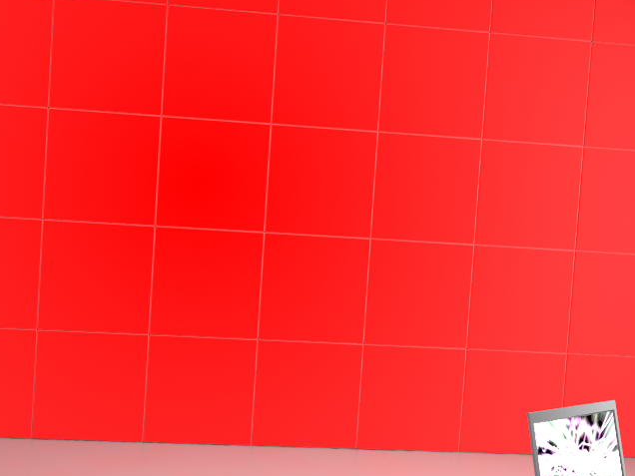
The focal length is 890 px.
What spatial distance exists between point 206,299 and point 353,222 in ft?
2.54

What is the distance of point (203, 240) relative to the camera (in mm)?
4044

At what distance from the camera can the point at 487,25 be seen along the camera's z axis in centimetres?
416

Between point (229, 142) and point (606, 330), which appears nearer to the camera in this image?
point (229, 142)

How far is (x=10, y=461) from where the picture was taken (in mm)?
3665

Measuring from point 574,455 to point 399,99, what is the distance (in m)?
2.32

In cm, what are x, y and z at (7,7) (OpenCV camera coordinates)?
(-137, -102, 386)

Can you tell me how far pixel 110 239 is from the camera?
3.99m

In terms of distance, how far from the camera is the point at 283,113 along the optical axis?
4.06 meters

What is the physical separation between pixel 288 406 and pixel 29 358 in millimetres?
1201

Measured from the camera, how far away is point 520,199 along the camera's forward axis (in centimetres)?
424

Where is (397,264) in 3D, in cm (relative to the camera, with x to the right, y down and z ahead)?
(38, 13, 417)

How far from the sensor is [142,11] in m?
3.94

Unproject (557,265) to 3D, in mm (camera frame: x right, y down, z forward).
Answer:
(1151, 134, 4280)

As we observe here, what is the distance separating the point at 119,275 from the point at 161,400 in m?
0.61

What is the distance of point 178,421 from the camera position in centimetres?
408

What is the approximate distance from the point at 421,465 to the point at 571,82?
1928 mm

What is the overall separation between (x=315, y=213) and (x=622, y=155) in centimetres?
151

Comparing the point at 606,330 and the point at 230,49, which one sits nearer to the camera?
the point at 230,49

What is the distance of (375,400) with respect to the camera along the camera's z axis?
4.20 metres
